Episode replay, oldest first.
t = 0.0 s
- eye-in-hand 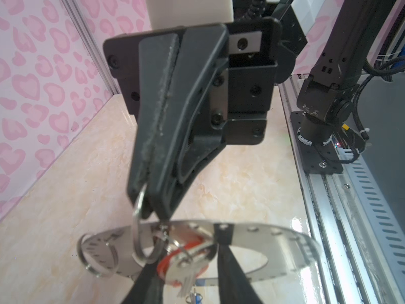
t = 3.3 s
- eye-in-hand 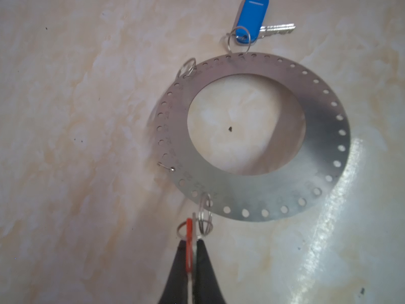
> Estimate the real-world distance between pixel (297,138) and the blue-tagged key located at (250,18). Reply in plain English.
Straight line: 11.5 centimeters.
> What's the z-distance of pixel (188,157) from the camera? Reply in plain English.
Roughly 15.1 centimeters from the viewpoint.
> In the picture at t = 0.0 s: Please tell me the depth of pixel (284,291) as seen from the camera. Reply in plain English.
About 26.5 centimeters from the camera.
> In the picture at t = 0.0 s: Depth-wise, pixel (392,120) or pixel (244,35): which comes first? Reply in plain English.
Going with pixel (244,35).
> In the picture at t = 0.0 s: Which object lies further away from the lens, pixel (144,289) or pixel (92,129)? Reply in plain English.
Pixel (92,129), by depth.
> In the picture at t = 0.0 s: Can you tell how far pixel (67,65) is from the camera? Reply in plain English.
The depth is 58.6 centimeters.
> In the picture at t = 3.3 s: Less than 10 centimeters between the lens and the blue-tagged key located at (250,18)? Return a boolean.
false
